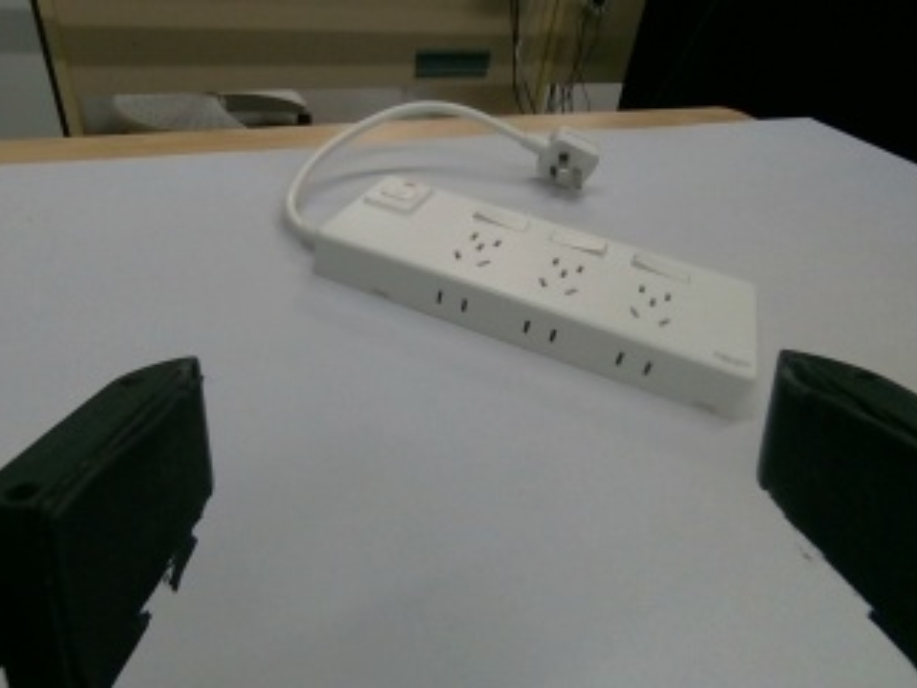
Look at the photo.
The wider of the plug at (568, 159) and the white power strip in real life is the white power strip.
toward the white power strip, the camera-relative depth direction for the plug: closer
In this shot, the vertical image direction of the white power strip with respect to the plug is down.
